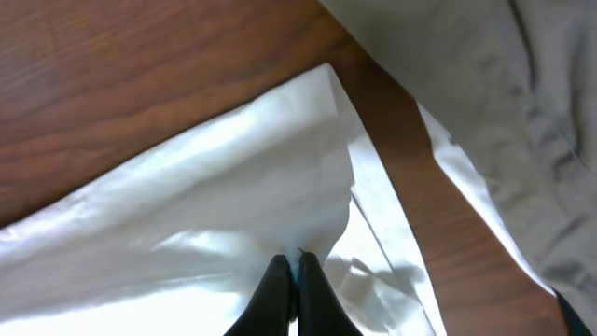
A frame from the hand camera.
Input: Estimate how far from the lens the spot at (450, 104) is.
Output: around 166 mm
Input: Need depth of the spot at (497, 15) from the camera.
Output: around 152 mm
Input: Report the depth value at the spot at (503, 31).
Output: around 152 mm
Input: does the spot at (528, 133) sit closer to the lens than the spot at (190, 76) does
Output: yes
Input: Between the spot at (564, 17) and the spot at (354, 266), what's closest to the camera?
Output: the spot at (564, 17)
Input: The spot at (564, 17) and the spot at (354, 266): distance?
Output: around 161 mm
